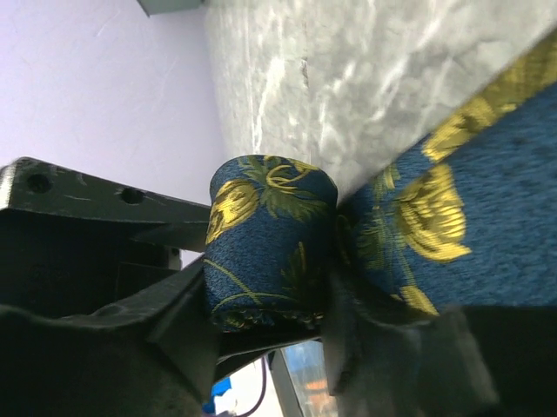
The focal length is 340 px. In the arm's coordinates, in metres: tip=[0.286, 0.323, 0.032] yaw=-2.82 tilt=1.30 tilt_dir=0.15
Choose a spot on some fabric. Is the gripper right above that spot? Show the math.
Fabric: pixel (453, 226)
Spot straight below the gripper: (273, 249)
Gap right in the image ≈ 0.061 m
Gap up in the image ≈ 0.064 m
Image right, in the arm's axes = (cos(yaw), sin(yaw)) = (cos(-2.82), sin(-2.82)) = (-0.949, -0.316)
Image up, in the arm's axes = (-sin(yaw), cos(yaw)) = (0.316, -0.949)
Move = gap right × image right + gap up × image up = 0.061 × (-0.949, -0.316) + 0.064 × (0.316, -0.949) = (-0.038, -0.080) m
Target = tip + move = (0.286, 0.323) + (-0.038, -0.080) = (0.248, 0.243) m
Length of the move = √((-0.038)² + (-0.080)²) = 0.089 m
Lined up (within 0.02 m)? 0.089 ≥ 0.02, so no
